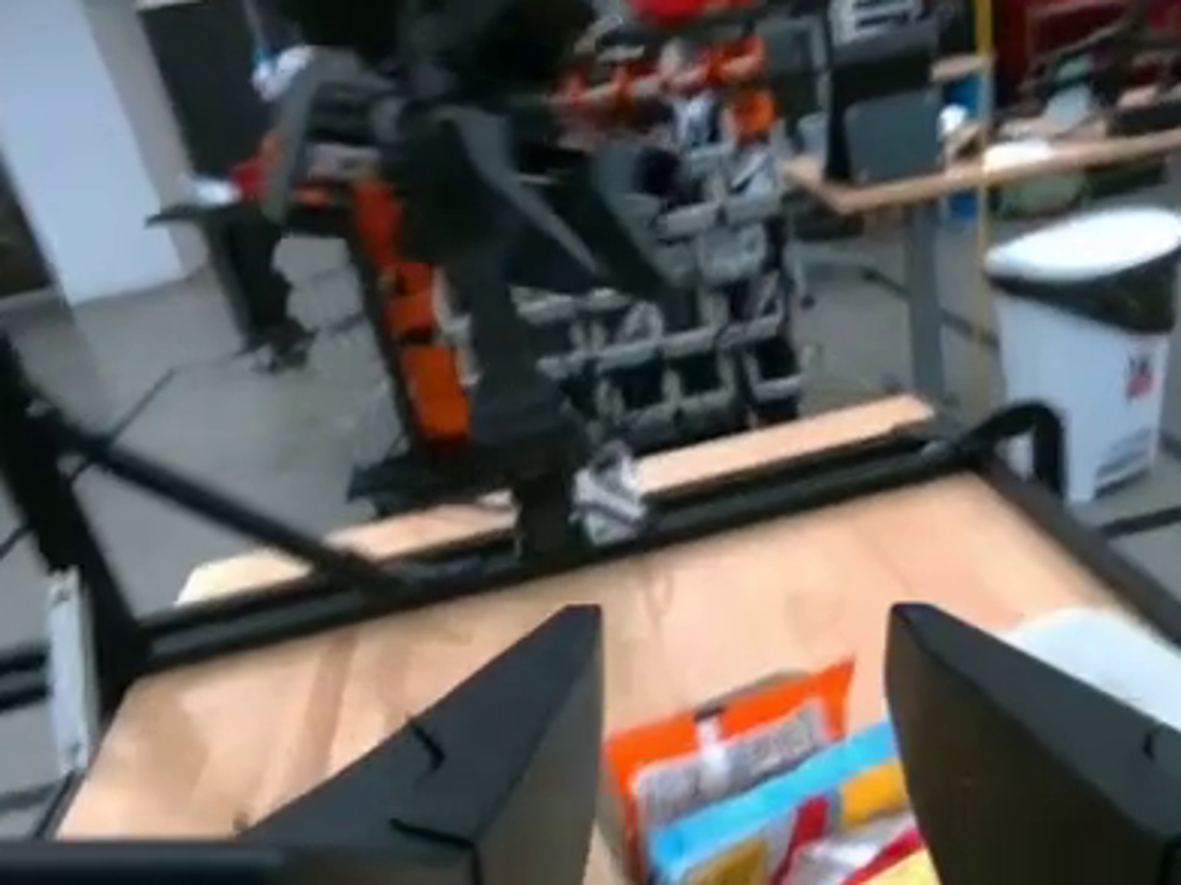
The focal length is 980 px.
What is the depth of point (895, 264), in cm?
433.9
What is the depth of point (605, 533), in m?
0.823
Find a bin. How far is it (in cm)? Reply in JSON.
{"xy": [1082, 276], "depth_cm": 211.6}
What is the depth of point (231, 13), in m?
4.152
